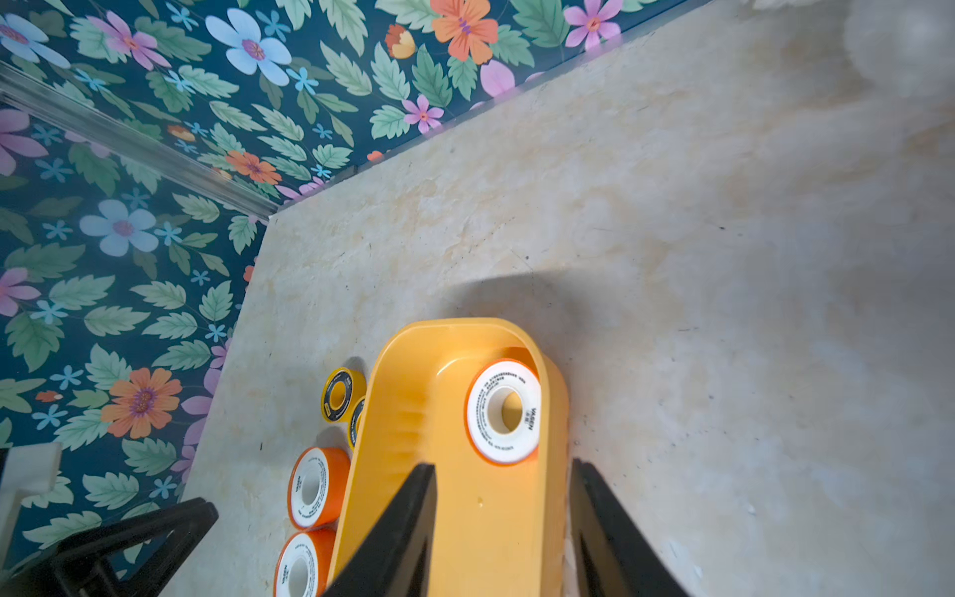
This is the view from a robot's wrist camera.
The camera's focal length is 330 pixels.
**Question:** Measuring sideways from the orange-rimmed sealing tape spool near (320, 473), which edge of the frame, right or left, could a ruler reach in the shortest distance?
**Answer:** left

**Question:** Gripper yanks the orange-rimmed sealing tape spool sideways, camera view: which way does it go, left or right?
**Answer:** right

